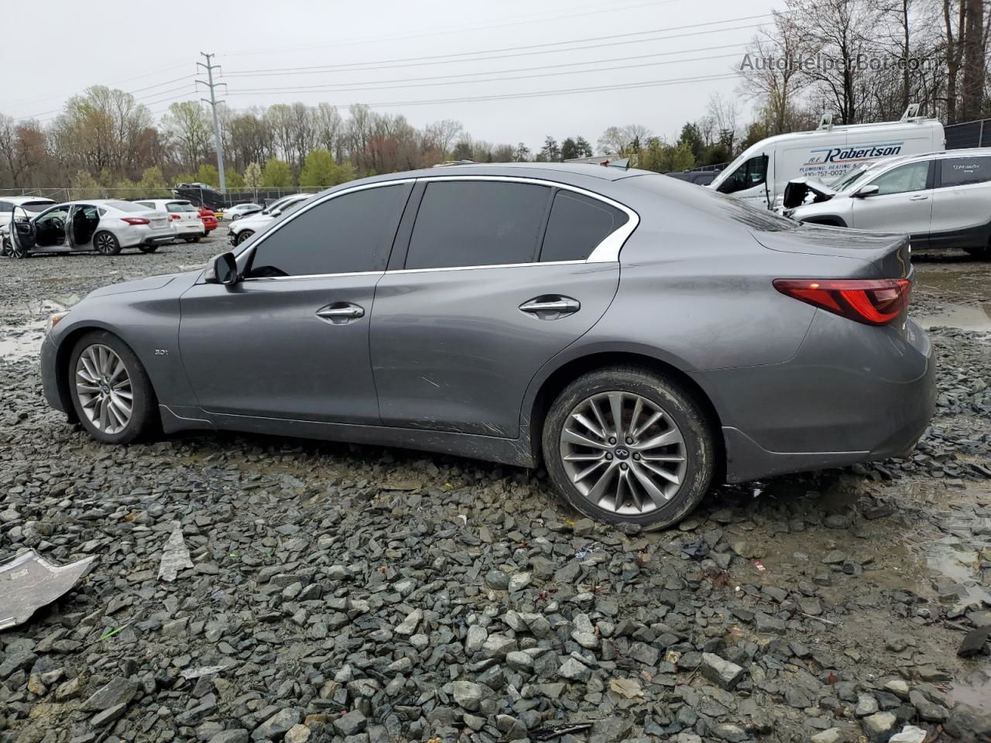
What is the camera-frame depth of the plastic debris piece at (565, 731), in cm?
229.7
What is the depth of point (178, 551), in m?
3.422
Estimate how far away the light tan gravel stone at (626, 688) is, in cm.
247.1
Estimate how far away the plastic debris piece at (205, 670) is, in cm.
261.3
